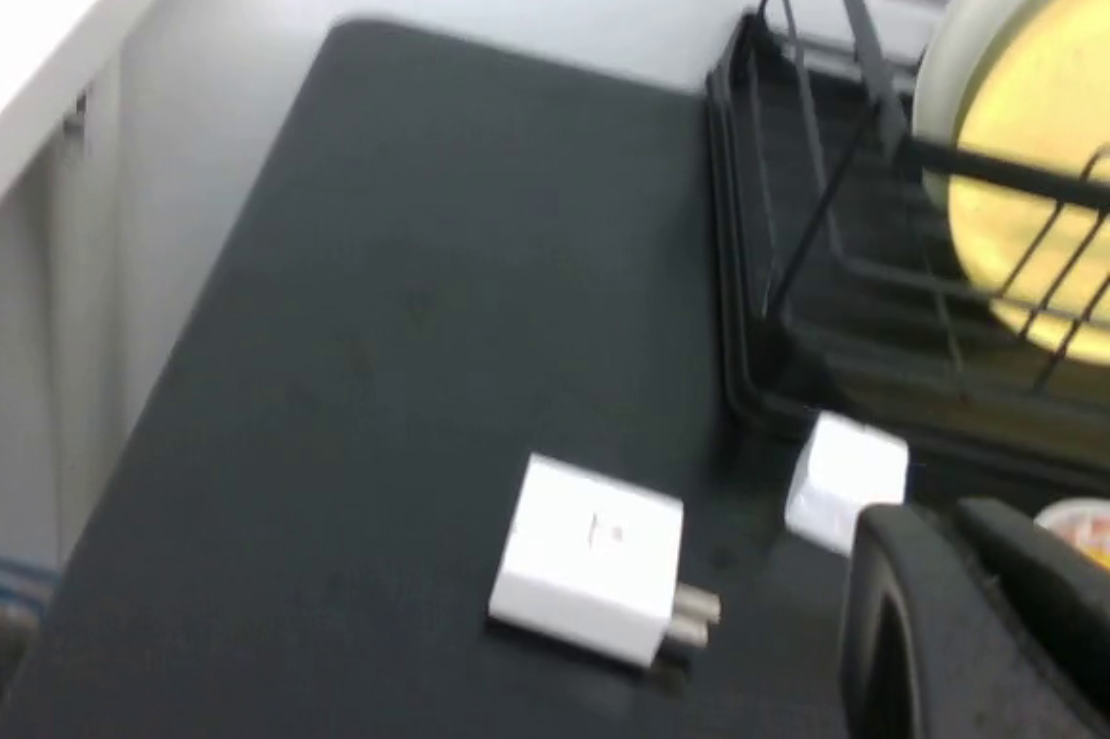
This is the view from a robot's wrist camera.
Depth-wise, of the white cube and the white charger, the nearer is the white charger.
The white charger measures 0.074 metres across.
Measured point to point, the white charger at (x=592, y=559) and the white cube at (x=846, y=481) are 0.114 metres apart.
